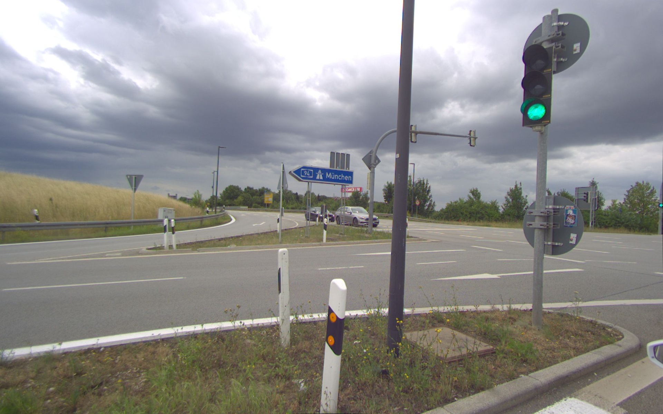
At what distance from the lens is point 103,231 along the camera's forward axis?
55.5ft

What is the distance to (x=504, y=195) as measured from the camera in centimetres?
4263

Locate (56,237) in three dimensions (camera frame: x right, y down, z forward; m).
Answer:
(-12.30, 1.19, 15.08)

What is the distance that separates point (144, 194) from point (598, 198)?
4845 centimetres

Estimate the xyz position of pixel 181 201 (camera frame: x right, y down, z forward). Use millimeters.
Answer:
(-17943, -862, 39979)

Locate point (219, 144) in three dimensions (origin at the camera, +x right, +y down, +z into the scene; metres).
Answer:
(-11.14, -6.09, 32.98)

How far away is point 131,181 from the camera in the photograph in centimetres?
1974

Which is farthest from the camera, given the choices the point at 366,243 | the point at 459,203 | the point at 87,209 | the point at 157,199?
the point at 459,203

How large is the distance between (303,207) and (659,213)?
55.3 meters

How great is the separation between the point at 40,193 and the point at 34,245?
1330 cm

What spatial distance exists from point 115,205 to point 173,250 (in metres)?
17.7

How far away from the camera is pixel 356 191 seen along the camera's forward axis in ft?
217

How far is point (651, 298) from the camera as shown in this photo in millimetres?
5887

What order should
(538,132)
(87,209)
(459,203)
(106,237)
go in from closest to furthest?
(538,132) < (106,237) < (87,209) < (459,203)

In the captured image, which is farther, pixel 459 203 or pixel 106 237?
pixel 459 203

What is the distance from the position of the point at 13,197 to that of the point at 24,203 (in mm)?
1768

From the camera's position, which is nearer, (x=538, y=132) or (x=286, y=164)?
(x=538, y=132)

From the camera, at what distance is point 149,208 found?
2688 cm

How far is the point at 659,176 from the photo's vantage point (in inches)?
1228

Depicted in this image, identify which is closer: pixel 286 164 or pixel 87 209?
pixel 286 164

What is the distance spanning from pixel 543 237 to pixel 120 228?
19.5 metres

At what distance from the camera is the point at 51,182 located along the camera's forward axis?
96.3 feet

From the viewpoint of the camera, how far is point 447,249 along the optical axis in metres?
12.3
